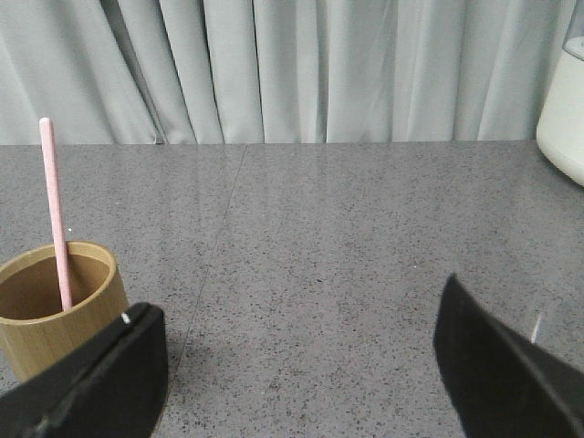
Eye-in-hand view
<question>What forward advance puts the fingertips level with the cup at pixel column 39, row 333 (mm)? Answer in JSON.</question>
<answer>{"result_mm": 123}</answer>
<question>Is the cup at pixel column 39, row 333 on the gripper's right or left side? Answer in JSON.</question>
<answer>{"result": "left"}</answer>
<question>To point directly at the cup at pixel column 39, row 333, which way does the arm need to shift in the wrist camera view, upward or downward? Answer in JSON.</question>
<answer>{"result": "down"}</answer>
